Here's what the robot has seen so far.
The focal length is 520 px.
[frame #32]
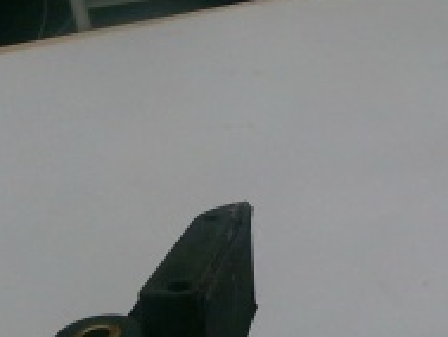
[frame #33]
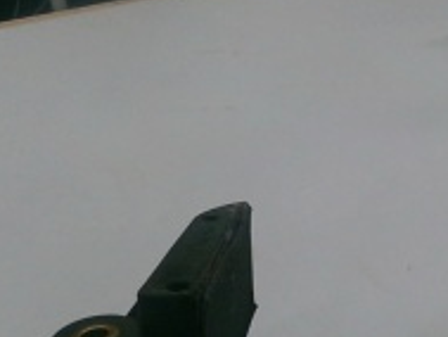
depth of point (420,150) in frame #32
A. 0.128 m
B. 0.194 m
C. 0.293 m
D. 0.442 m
C. 0.293 m
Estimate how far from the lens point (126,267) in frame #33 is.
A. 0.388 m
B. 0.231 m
B. 0.231 m
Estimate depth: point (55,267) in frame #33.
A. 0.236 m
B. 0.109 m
A. 0.236 m
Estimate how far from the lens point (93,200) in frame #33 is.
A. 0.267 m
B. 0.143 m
A. 0.267 m
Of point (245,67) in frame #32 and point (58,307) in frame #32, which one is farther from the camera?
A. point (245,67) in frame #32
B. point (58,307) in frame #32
A. point (245,67) in frame #32
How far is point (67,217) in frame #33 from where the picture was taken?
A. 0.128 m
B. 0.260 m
B. 0.260 m
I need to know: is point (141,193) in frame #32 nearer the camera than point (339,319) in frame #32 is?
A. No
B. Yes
A. No
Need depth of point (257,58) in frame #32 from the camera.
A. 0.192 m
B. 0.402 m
B. 0.402 m
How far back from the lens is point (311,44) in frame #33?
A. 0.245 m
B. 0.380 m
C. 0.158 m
B. 0.380 m
